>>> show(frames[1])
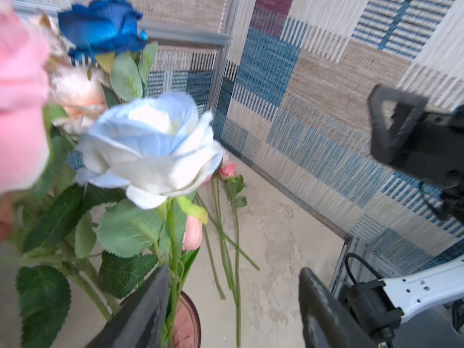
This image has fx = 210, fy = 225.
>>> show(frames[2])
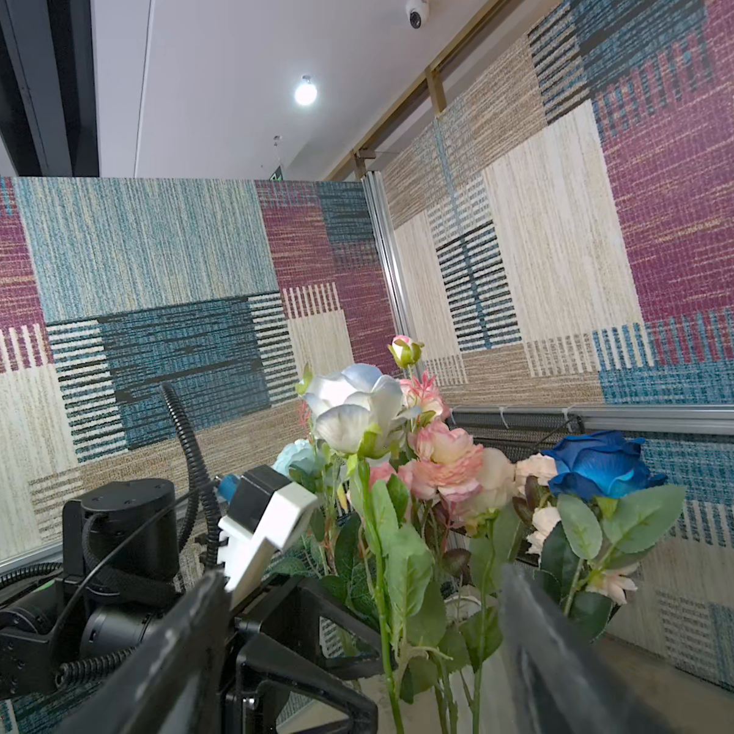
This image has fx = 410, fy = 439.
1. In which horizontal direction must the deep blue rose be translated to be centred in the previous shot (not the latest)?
right
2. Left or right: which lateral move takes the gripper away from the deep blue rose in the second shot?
left
